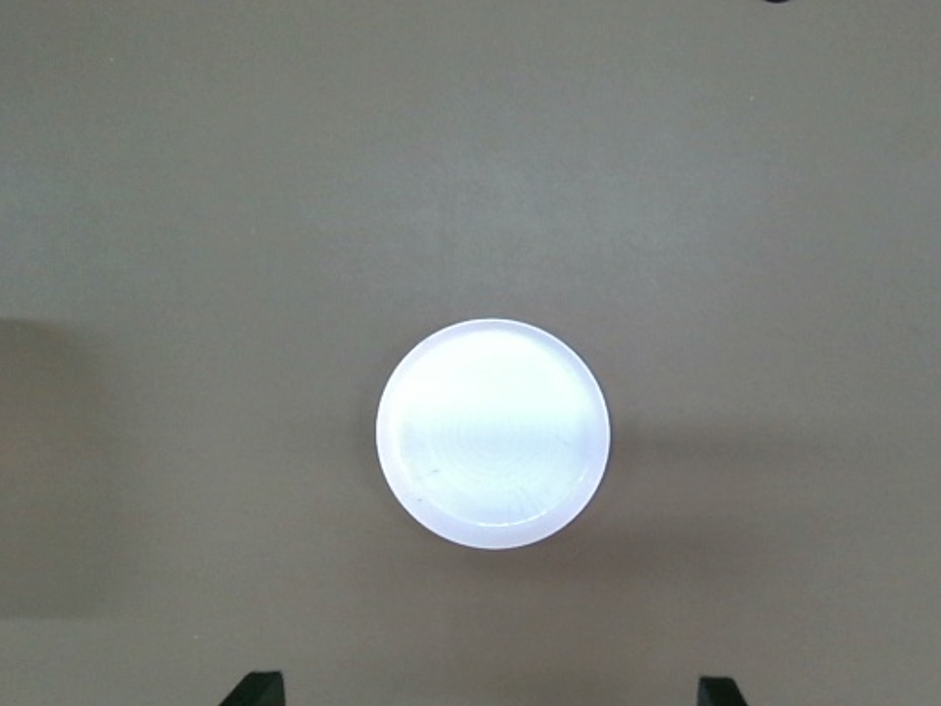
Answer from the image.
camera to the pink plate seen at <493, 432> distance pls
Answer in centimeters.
about 57.1 centimeters

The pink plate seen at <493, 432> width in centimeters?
about 18.7 centimeters

